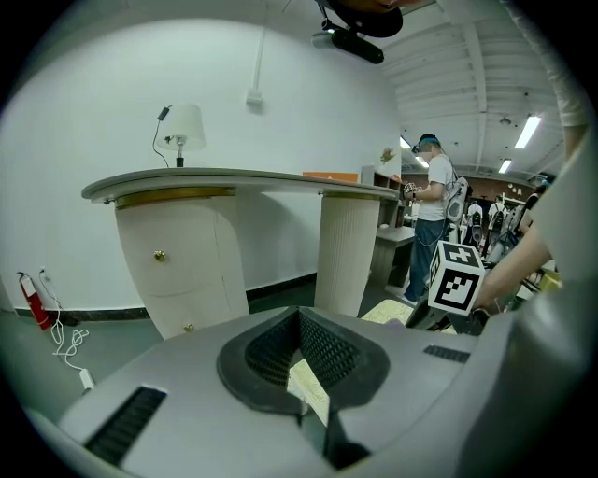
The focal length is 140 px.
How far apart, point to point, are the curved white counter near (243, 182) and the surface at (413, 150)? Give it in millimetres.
5120

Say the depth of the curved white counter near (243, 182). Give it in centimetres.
27.7

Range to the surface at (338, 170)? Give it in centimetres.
106.9

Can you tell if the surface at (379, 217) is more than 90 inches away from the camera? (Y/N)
N

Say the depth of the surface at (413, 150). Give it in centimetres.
303.0

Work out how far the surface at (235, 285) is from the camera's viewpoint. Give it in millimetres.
439

